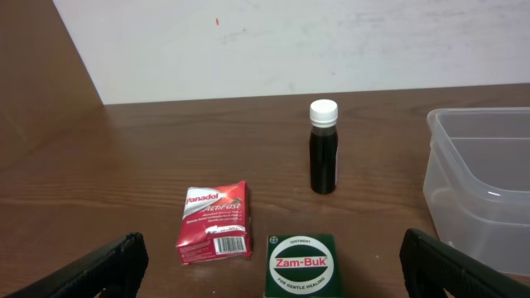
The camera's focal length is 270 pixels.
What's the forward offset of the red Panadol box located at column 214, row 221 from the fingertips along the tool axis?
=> 14.2 centimetres in the pointing direction.
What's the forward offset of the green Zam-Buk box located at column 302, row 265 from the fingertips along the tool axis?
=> 9.5 centimetres in the pointing direction.
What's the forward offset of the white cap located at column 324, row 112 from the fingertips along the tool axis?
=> 20.3 centimetres in the pointing direction.
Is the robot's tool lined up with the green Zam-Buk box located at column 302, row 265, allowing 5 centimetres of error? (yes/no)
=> no
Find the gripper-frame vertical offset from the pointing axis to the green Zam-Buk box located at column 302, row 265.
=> The gripper should go 12.2 centimetres down.
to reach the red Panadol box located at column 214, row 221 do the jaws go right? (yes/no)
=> no
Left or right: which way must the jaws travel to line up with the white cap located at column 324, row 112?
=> Right, I think.
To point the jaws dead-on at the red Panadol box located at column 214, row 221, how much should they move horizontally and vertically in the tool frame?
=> Move the gripper 5.3 centimetres left and 11.4 centimetres down.
